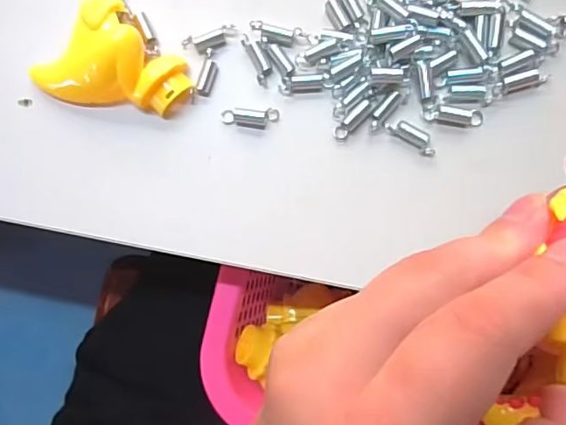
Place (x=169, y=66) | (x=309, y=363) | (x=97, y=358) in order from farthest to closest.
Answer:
(x=97, y=358) → (x=169, y=66) → (x=309, y=363)

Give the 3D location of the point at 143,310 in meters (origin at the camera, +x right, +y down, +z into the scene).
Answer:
(-0.127, 0.088, 0.463)

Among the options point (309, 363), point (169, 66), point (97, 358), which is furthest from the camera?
point (97, 358)

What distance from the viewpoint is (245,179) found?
255 millimetres

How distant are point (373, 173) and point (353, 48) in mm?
61

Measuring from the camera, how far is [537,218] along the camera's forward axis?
0.544ft

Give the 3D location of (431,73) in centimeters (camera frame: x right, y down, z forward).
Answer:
(7.0, -6.7, 25.0)

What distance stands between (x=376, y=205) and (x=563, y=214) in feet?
0.334

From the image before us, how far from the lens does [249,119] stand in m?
0.252

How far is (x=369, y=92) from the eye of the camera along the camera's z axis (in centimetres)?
25.1

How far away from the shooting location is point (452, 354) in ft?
0.415

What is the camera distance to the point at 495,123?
0.844 feet

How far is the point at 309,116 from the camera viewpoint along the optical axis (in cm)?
25.6

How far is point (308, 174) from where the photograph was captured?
0.256 meters

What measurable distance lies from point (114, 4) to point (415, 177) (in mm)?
166

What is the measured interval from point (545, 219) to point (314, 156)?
0.379 ft

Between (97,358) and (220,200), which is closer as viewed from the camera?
(220,200)

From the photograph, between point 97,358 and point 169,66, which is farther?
point 97,358

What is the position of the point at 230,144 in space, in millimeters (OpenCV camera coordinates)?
(-27, -34, 255)

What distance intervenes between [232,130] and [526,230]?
142 millimetres

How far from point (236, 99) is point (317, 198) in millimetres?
64

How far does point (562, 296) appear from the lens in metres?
0.139
